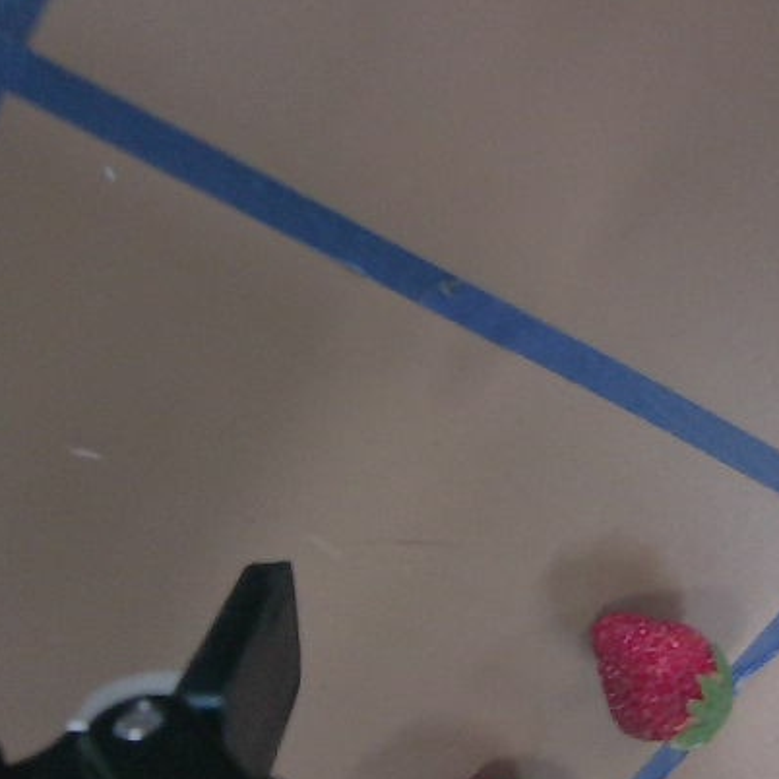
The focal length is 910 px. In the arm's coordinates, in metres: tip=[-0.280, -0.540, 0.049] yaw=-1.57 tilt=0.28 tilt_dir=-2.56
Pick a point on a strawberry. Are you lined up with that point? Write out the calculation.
Strawberry: pixel (667, 679)
Where the gripper would land: (511, 417)
Offset right in the image ≈ 0.034 m
Offset up in the image ≈ -0.064 m
Image right, in the arm's axes = (cos(yaw), sin(yaw)) = (cos(-1.57), sin(-1.57)) = (0.001, -1.000)
Image up, in the arm's axes = (-sin(yaw), cos(yaw)) = (1.000, 0.001)
Move = offset right × image right + offset up × image up = 0.034 × (0.001, -1.000) + (-0.064) × (1.000, 0.001) = (-0.064, -0.034) m
Target = tip + move = (-0.280, -0.540) + (-0.064, -0.034) = (-0.344, -0.574) m
Distance to move = √((-0.064)² + (-0.034)²) = 0.072 m
Lined up (within 0.02 m)? 0.072 ≥ 0.02, so no
